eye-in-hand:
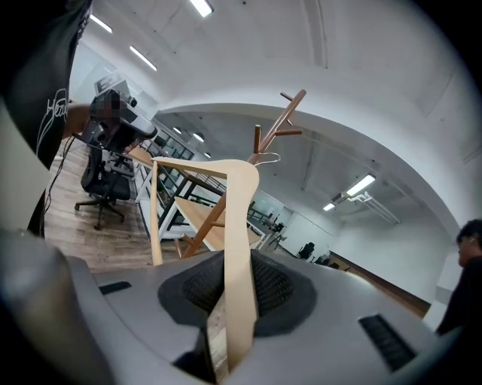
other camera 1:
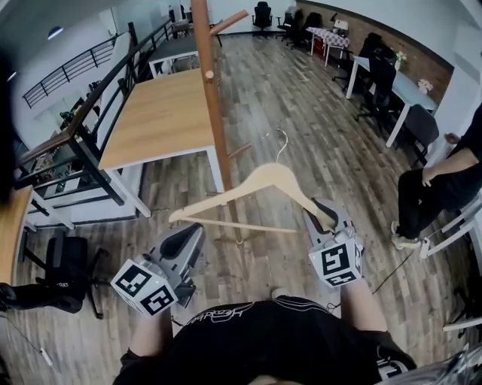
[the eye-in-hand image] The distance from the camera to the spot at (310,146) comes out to 263.4 centimetres.
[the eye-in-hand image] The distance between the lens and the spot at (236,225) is 11.1 centimetres.
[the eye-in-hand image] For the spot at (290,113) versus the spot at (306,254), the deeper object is the spot at (306,254).
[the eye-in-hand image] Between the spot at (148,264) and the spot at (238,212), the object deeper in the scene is the spot at (148,264).
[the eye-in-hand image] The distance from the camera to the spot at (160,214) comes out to 148.4 centimetres.
